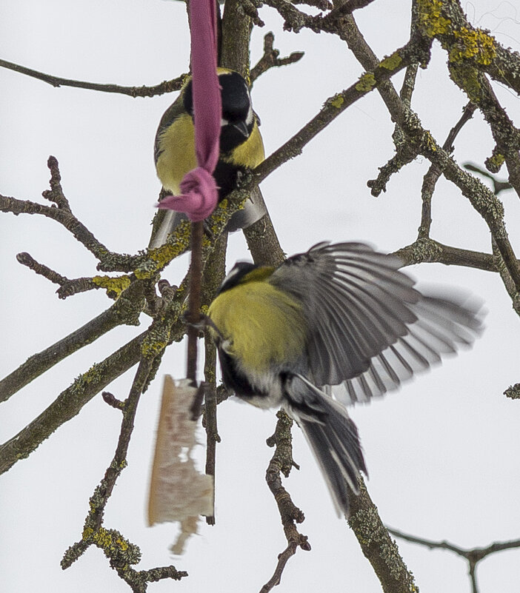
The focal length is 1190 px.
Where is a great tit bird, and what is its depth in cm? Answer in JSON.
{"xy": [332, 342], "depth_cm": 50.4}
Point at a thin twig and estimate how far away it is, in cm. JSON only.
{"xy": [195, 300], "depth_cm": 41.2}
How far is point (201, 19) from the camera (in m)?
0.420
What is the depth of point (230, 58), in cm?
60.3
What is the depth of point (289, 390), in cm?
52.6
